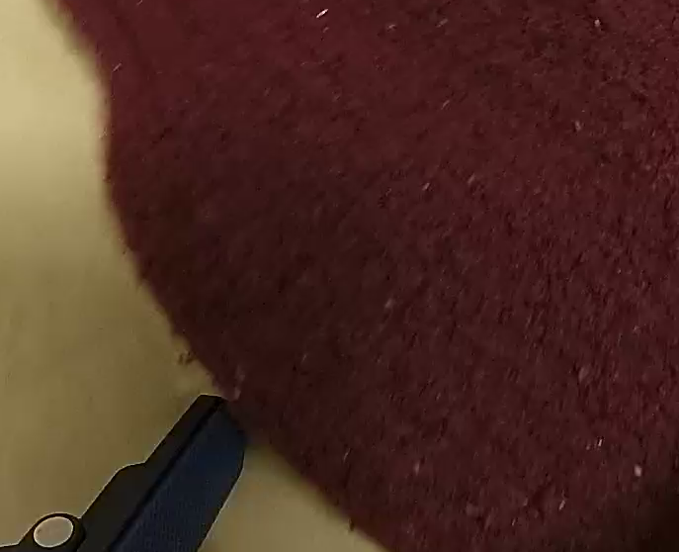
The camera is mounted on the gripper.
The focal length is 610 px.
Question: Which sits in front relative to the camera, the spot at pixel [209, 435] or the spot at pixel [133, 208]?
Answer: the spot at pixel [209, 435]

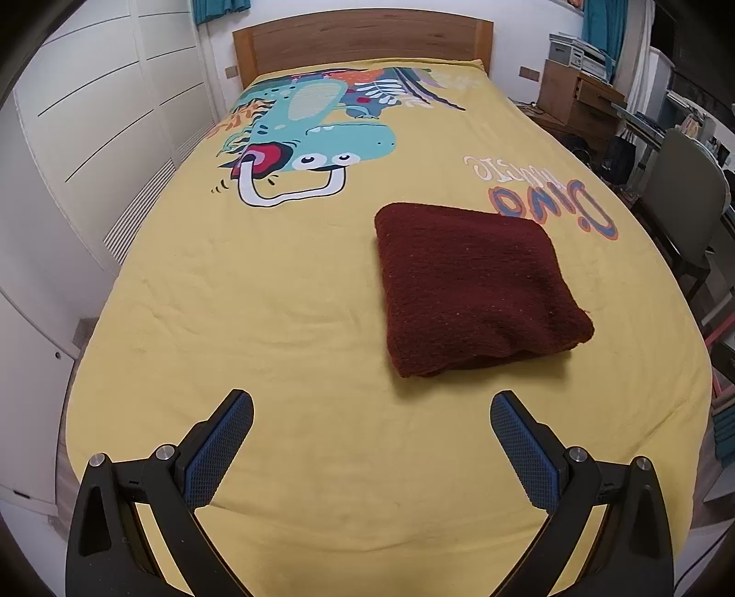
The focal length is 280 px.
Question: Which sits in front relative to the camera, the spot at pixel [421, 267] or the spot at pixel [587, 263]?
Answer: the spot at pixel [421, 267]

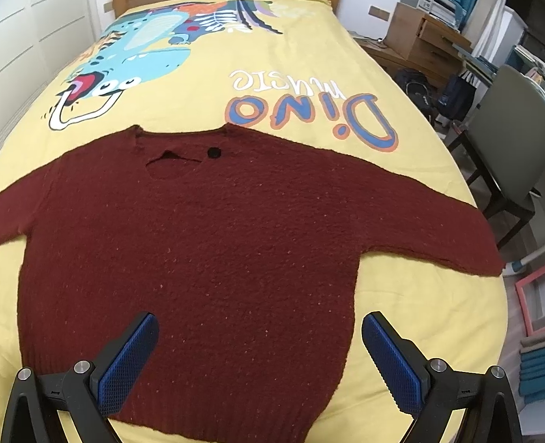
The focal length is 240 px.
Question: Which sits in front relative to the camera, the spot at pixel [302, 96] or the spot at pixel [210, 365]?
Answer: the spot at pixel [210, 365]

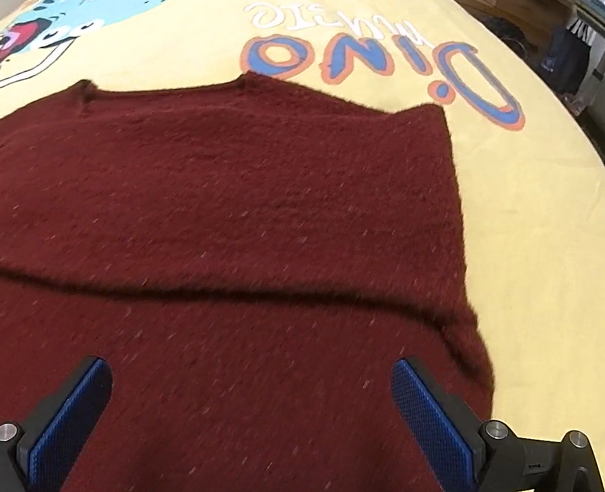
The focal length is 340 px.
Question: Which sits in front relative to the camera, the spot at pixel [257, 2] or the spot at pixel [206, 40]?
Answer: the spot at pixel [206, 40]

